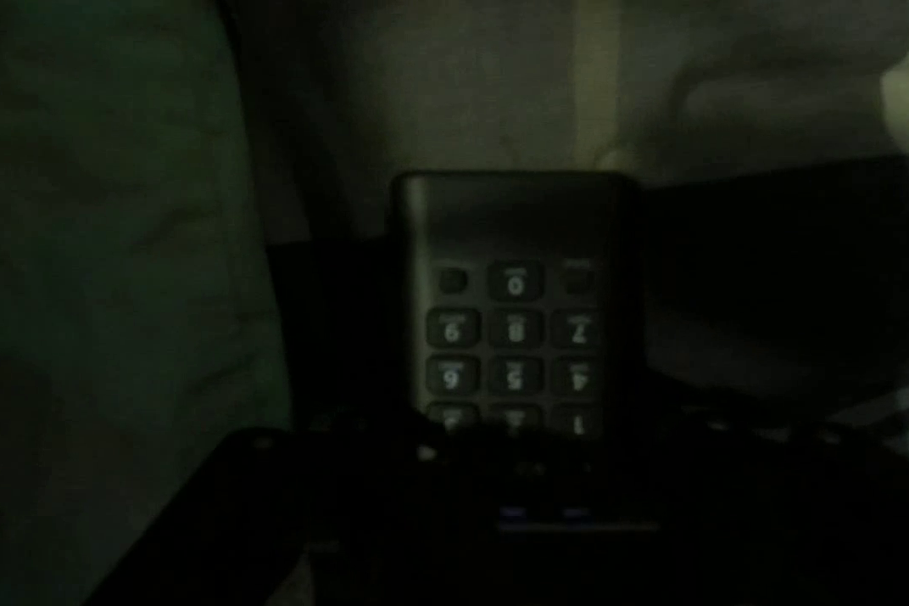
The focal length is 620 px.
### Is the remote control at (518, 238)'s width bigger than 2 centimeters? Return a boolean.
True

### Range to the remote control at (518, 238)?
Looks like 13.3 centimeters.

